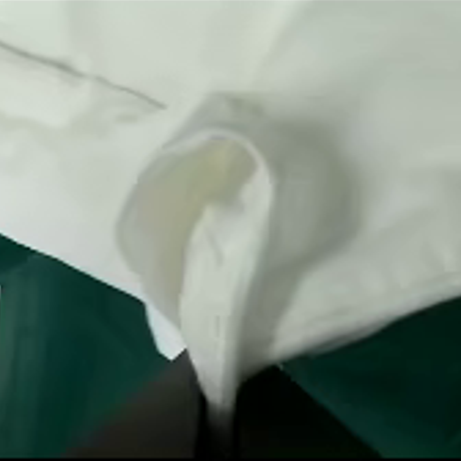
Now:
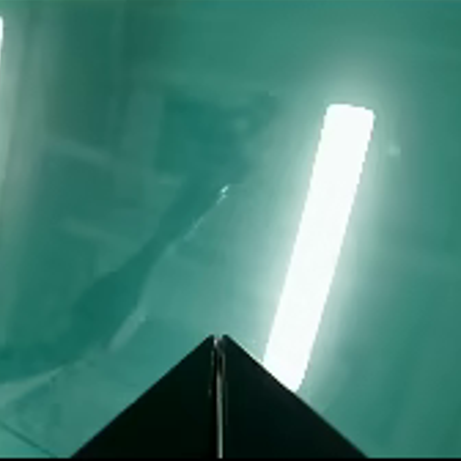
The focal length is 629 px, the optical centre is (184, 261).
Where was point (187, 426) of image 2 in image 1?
on the gripper
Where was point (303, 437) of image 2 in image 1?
on the gripper
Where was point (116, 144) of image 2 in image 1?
out of view
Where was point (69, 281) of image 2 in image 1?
out of view
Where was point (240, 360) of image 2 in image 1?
on the gripper
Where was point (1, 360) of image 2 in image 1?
out of view
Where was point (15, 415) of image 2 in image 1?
out of view
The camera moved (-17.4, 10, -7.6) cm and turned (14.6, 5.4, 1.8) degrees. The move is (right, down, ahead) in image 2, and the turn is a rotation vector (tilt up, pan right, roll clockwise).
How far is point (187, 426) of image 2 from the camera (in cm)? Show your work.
Same point in image 1: it moves with the camera, so can't triangulate
Depth by eye ≈ 11.4 cm
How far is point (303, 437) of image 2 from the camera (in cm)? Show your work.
Same point in image 1: it moves with the camera, so can't triangulate
Depth by eye ≈ 10.9 cm
